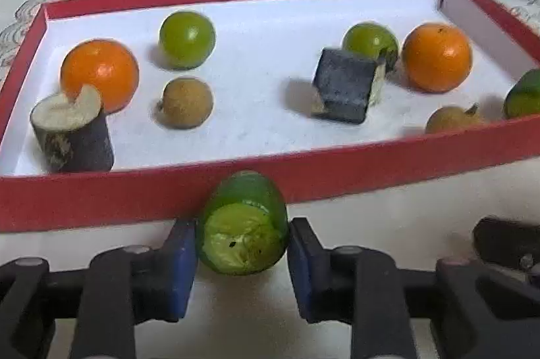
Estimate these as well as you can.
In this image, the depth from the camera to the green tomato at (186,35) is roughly 281 millimeters.
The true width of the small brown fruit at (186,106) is 25 millimeters.
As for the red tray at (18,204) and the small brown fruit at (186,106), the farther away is the small brown fruit.
